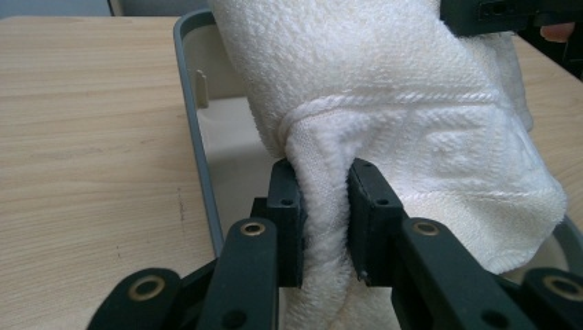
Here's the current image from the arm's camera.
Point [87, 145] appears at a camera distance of 0.25 m.
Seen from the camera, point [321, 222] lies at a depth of 0.09 m.
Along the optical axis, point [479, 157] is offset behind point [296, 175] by 0.04 m.
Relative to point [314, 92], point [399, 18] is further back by 0.03 m.
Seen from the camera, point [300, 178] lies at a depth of 0.09 m.
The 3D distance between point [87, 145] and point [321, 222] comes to 0.24 m.
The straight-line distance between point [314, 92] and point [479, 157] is 0.08 m.
